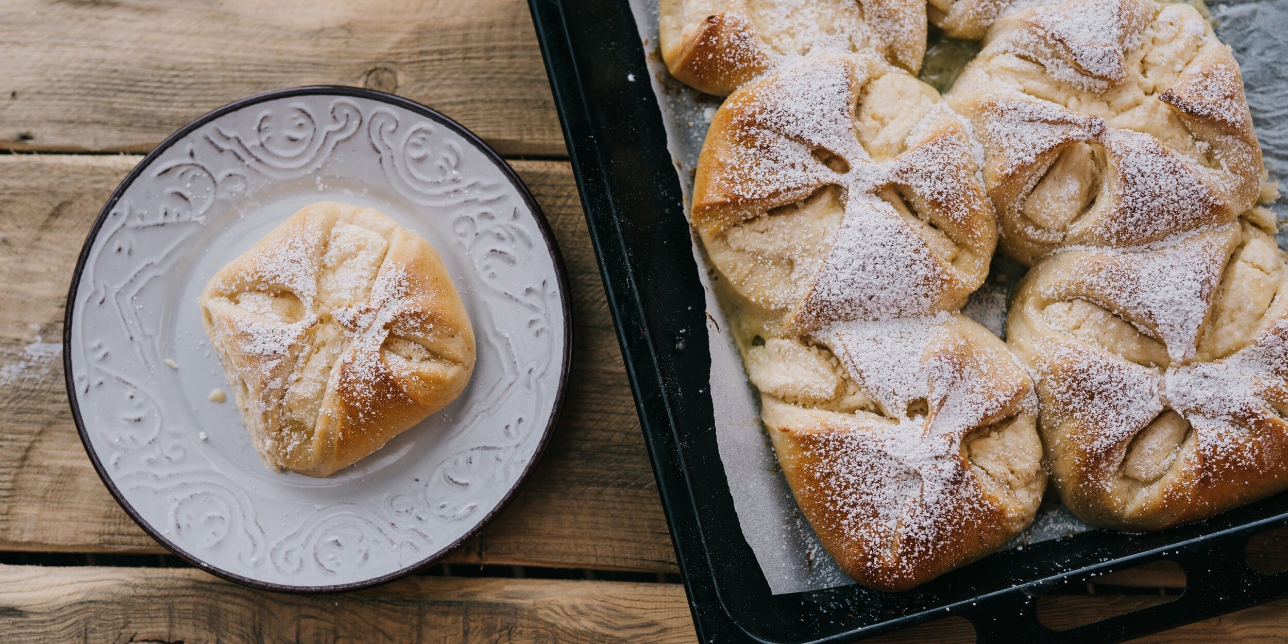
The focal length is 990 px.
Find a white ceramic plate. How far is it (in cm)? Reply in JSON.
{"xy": [210, 439], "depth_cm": 41.0}
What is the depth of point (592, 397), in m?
0.42
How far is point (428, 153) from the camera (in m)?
0.41
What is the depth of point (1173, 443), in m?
0.37
